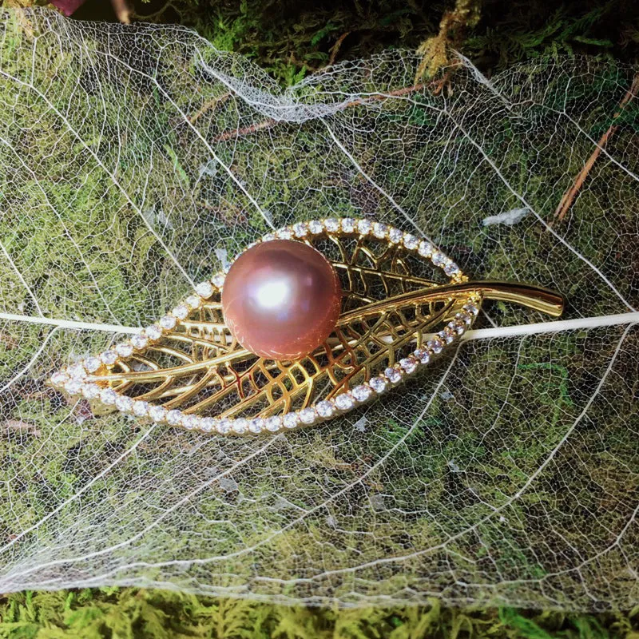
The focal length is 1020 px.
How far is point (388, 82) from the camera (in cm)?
10.5
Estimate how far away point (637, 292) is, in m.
0.101
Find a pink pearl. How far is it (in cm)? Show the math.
Position in the image: (281, 299)
Opposite edges: (248, 348), (315, 249)
Apparent span = sqrt((315 - 248)^2 + (348 - 249)^2) = 120 px
Actual span: about 1.2 cm
Depth = focal length * actual span / apparent span = 1020 * 1.2 / 120 = 10.2 cm
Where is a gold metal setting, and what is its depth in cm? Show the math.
Position in the image: (319, 382)
Opposite edges: (55, 386), (554, 294)
Apparent span = sqrt((554 - 55)^2 + (386 - 294)^2) = 507 px
Actual span: about 5.2 cm
Depth = focal length * actual span / apparent span = 1020 * 5.2 / 507 = 10.5 cm
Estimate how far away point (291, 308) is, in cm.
9.9
